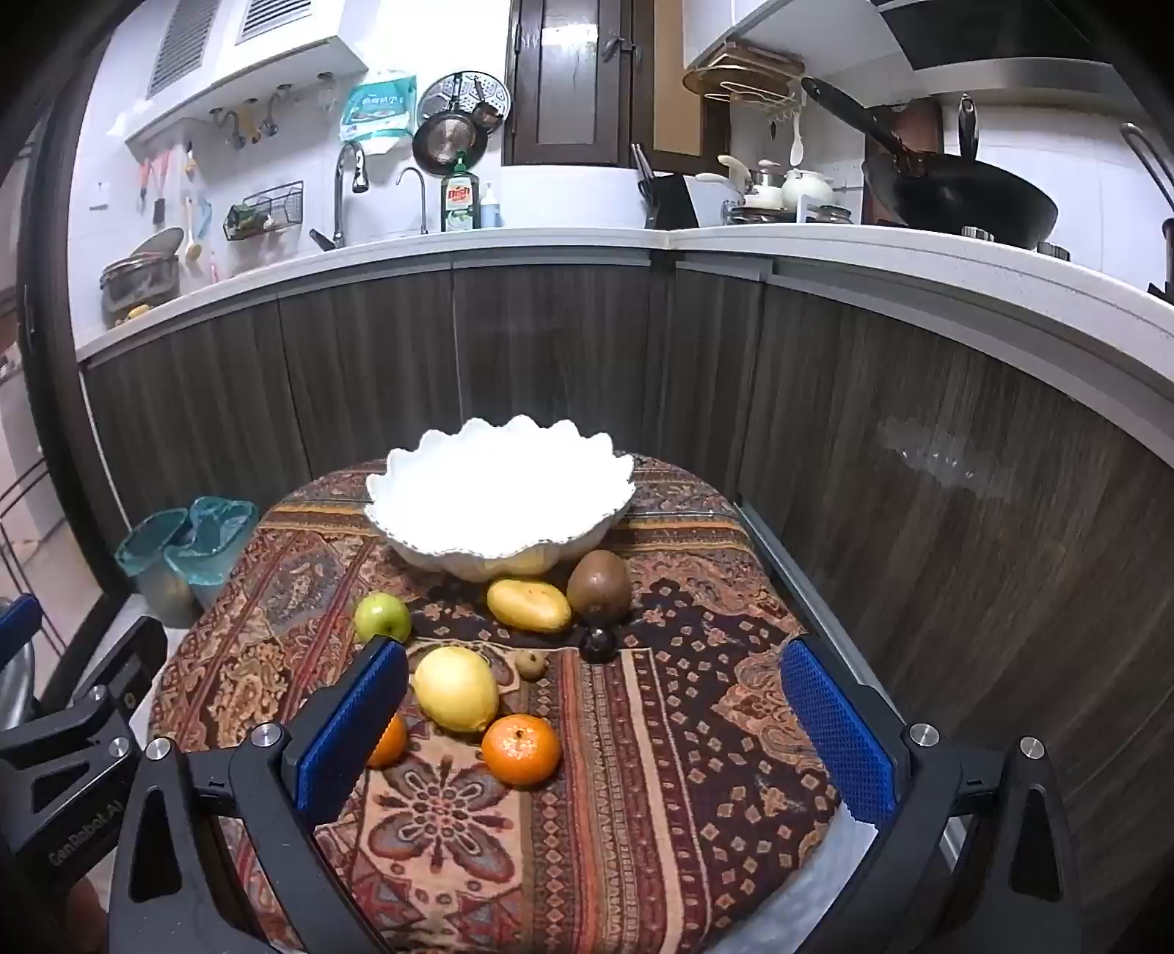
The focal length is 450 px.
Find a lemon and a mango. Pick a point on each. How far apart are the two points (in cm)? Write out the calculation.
Lemon: pixel (456, 688), depth: about 26.2 cm
Mango: pixel (529, 604), depth: about 35.4 cm
Difference across the image: about 5.2 cm
Depth difference = 35.4 - 26.2 = 9.2 cm
Total distance = sqrt(difference across the image^2 + depth difference^2) = sqrt(5.2^2 + 9.2^2) = 10.6 cm
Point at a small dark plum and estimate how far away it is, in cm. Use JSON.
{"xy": [599, 644], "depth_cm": 33.2}
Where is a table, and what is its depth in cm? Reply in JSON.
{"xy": [698, 734], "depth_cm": 27.9}
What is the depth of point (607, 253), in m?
0.810
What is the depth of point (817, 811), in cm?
21.7
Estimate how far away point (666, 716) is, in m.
0.294
